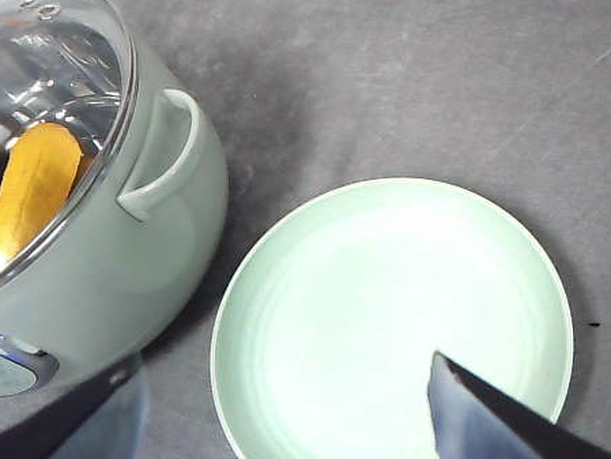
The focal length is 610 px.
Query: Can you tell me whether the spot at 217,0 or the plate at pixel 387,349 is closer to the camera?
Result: plate at pixel 387,349
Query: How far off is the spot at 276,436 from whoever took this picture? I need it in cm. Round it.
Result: 34
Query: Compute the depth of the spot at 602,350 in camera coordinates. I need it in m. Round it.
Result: 0.32
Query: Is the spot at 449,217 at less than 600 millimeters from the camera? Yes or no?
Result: Yes
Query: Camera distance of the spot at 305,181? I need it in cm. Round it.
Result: 43
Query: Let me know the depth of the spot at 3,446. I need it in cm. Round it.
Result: 9
